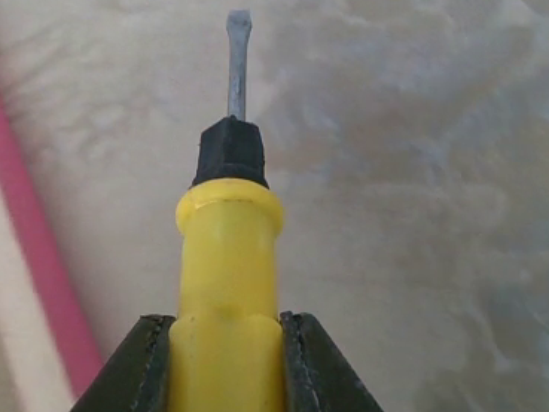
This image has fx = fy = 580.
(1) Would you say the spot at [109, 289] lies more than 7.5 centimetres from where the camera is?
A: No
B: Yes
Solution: B
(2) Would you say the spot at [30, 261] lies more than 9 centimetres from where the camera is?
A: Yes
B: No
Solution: A
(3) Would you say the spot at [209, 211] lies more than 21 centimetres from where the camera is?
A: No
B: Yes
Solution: A
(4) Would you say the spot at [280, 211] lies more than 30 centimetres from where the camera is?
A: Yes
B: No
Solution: B
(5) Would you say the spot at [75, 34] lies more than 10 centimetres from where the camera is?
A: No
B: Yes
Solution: B
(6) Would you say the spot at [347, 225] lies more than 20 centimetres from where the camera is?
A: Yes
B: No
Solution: B
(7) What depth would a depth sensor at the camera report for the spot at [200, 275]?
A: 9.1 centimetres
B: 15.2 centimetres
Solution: A
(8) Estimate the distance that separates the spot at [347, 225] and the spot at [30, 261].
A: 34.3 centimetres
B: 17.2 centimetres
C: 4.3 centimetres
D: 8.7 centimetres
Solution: D
